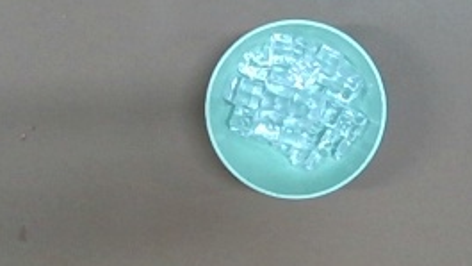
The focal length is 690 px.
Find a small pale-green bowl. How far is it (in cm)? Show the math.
Pixel: (253, 161)
Edges: (205, 109), (385, 109)
Span in the image = 385 - 205 = 180 px
True span ≈ 13.7 cm
Distance from the camera = focal length * true span / span in the image = 690 * 13.7 / 180 = 52.5 cm
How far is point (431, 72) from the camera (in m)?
0.56
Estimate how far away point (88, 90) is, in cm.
56.9
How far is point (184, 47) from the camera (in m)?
0.56
